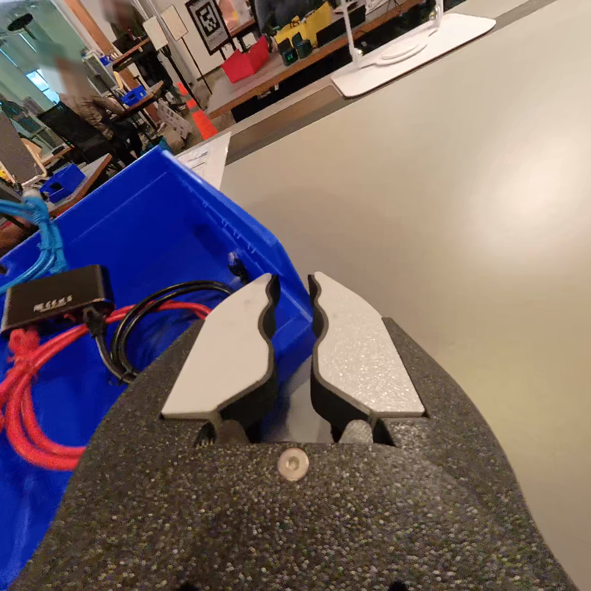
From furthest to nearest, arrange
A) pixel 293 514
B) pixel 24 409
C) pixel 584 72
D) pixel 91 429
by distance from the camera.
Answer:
pixel 584 72, pixel 91 429, pixel 24 409, pixel 293 514

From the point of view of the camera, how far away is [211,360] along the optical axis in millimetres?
77

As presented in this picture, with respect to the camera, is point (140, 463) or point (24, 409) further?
point (24, 409)

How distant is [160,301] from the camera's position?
229 millimetres

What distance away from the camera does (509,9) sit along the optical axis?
374 millimetres

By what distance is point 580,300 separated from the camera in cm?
14.4

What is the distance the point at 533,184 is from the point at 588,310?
115 millimetres

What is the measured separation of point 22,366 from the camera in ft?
0.571

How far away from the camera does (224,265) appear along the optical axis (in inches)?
11.07

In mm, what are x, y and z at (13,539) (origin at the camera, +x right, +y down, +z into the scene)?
(-159, 137, 140)

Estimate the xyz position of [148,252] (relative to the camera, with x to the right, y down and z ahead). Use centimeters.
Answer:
(-19.8, -5.8, 33.5)

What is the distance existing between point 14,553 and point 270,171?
422 millimetres

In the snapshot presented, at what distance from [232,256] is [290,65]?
64.38 inches

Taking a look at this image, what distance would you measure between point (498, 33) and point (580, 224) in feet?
1.242

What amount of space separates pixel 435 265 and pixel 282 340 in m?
0.132

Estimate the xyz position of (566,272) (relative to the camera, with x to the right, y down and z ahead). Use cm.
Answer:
(16.8, -1.4, 15.4)

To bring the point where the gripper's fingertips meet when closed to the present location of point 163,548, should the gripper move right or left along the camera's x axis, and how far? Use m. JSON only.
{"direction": "left", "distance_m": 0.020}

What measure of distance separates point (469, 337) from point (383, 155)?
0.235m

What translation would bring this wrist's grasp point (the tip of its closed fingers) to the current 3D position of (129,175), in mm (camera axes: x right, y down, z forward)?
(-191, -129, 143)

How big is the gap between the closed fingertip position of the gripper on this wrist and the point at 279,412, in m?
0.096

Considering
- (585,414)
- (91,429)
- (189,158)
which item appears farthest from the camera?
(189,158)

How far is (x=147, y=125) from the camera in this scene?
4935 mm

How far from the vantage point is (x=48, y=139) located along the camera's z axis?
4.141 meters

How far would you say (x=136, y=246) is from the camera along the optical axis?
1.061 ft

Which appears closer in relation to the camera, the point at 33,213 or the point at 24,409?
the point at 24,409

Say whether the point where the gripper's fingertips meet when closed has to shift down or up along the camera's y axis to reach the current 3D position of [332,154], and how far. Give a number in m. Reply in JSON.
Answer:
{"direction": "up", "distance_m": 0.182}

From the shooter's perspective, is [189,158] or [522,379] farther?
[189,158]
